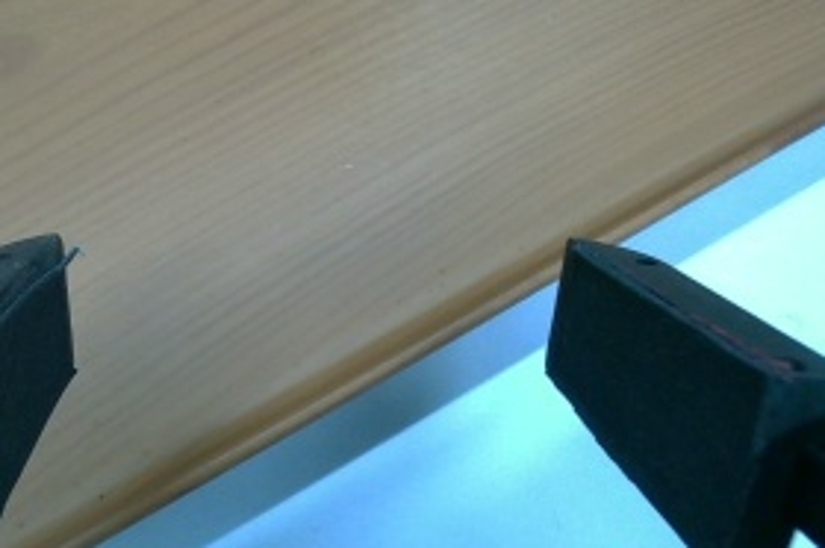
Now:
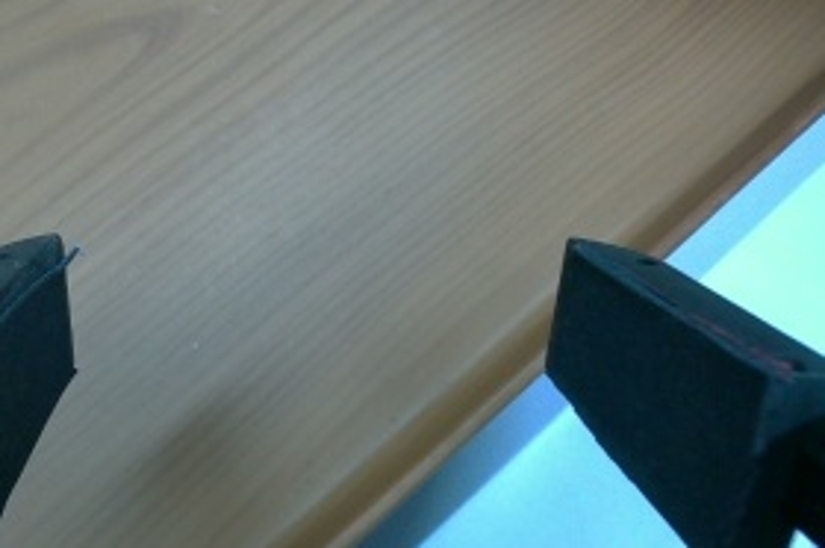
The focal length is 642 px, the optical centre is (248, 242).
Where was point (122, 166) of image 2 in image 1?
[287, 23]
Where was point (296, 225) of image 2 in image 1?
[440, 90]
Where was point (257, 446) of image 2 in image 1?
[389, 257]
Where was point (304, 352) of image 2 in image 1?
[438, 190]
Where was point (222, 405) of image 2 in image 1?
[360, 221]
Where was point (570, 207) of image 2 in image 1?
[695, 109]
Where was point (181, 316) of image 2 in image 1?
[330, 147]
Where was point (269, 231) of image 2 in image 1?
[416, 91]
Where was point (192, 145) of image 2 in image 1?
[353, 15]
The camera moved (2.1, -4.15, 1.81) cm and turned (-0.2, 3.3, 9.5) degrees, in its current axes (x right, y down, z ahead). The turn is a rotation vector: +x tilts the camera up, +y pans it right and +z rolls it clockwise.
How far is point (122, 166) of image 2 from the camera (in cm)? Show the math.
Same point in image 1: (287, 23)
Lens distortion: small
With the camera's turn undone = (287, 23) rotated by (0.2, -3.3, -9.5) degrees = (213, 20)
Parallax in y = 20 - 166 = -146 px
Pixels from centre = 20 - 242 = -222 px
Depth = (focal length × move down - pixels from centre × move ahead) / parallax = (642 × (-4.15) - (-222) × 1.81) / (-146) = (-2664.3 - (-401.82)) / (-146) = -2262.48 / (-146) = 15.5 cm
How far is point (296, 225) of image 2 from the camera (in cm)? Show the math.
Same point in image 1: (440, 90)
Lens distortion: small
With the camera's turn undone = (440, 90) rotated by (0.2, -3.3, -9.5) degrees = (373, 64)
Parallax in y = 64 - 225 = -161 px
Pixels from centre = 64 - 242 = -178 px
Depth = (focal length × move down - pixels from centre × move ahead) / parallax = (642 × (-4.15) - (-178) × 1.81) / (-161) = (-2664.3 - (-322.18)) / (-161) = -2342.12 / (-161) = 14.5 cm
